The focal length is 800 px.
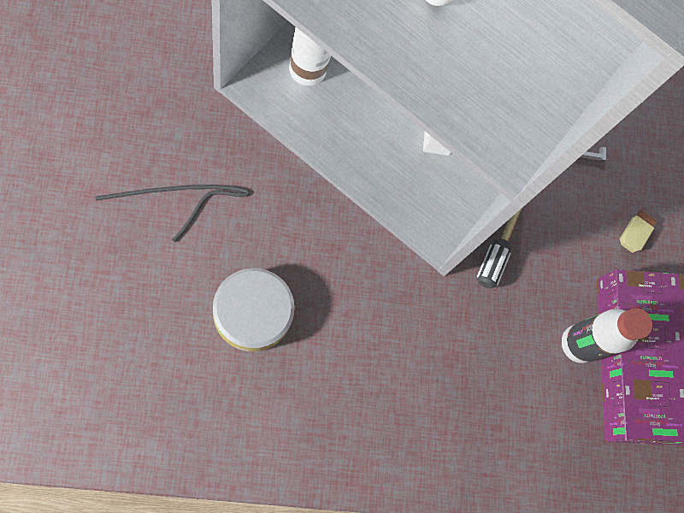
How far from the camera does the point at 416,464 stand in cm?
84.5

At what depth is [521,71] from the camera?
27.33 inches

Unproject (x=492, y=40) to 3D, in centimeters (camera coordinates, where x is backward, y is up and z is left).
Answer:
(-69.8, 18.9, -13.2)

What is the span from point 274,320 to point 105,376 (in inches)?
7.25

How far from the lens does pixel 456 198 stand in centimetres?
92.0

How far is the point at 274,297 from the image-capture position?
834 millimetres

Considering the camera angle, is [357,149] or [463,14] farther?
[357,149]

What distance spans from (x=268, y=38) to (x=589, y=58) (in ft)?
1.271

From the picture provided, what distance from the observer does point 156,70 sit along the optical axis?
91.8 centimetres

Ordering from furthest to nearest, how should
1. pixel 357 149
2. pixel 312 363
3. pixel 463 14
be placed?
pixel 357 149, pixel 312 363, pixel 463 14

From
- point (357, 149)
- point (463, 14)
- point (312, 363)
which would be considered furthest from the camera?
point (357, 149)

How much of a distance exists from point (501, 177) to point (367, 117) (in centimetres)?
30.1

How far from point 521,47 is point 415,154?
247 millimetres

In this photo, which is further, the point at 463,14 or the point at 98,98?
the point at 98,98

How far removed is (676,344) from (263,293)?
453 millimetres

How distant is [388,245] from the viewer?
0.904m

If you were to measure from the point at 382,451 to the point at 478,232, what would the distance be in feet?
0.847

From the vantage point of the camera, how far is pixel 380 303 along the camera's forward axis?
34.83 inches

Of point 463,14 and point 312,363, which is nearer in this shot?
point 463,14

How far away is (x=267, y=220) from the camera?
0.891 metres

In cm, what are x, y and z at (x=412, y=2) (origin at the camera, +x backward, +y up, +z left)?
(-69.6, 22.3, -6.2)

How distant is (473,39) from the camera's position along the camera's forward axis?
69.5cm

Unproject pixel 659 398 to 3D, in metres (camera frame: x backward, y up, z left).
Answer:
(-0.851, -0.151, -0.340)
